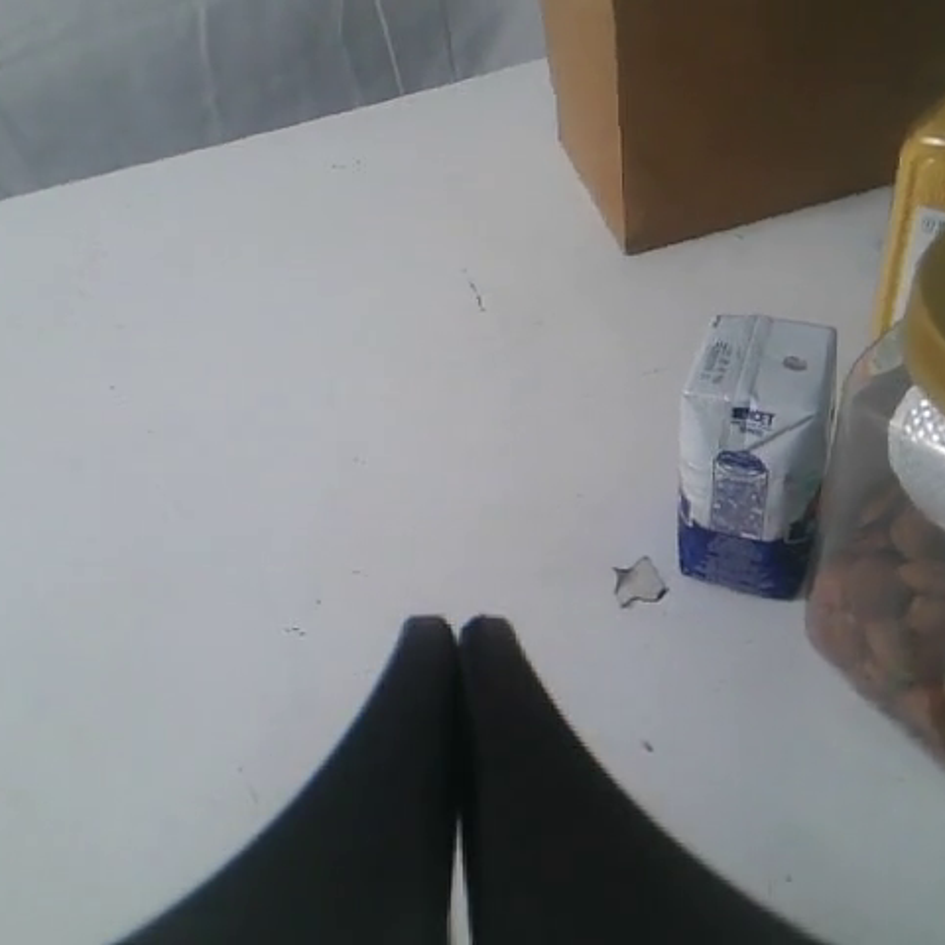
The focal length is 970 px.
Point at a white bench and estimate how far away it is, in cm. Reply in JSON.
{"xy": [174, 394], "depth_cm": 51.5}
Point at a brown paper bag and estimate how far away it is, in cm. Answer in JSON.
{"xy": [743, 109], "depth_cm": 46.3}
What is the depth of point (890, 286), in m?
0.400
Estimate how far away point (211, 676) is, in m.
0.383
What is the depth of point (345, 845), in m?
0.071
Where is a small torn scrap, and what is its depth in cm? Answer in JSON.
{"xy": [638, 579], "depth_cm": 38.5}
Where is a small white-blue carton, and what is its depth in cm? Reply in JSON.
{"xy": [756, 459], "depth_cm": 32.1}
